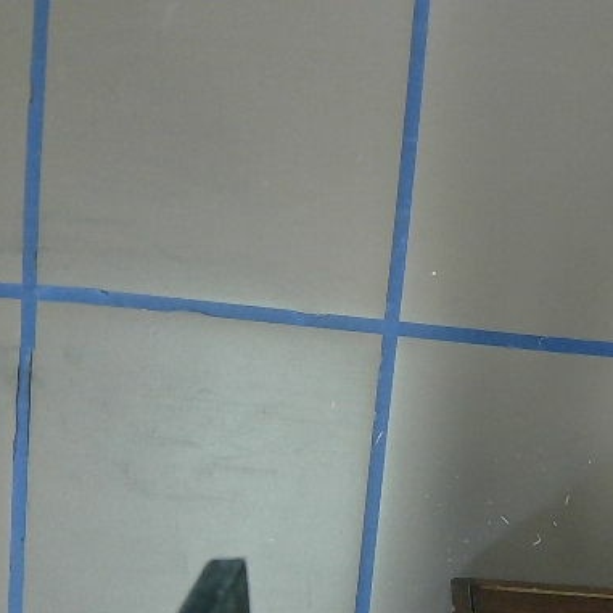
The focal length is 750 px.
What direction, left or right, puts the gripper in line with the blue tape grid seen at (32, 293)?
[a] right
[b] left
b
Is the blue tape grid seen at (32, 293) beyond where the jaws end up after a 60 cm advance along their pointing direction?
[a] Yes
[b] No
b
